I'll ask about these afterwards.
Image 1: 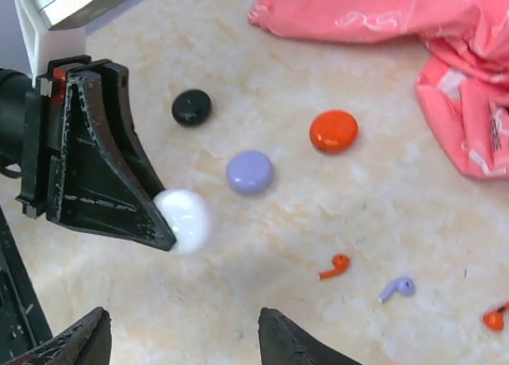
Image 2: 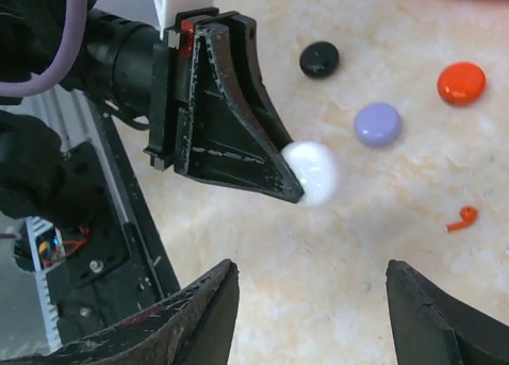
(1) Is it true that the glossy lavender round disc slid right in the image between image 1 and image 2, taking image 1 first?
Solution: Yes
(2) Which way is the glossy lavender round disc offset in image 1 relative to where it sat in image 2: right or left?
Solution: Left
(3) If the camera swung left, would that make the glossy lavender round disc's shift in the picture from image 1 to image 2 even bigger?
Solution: Yes
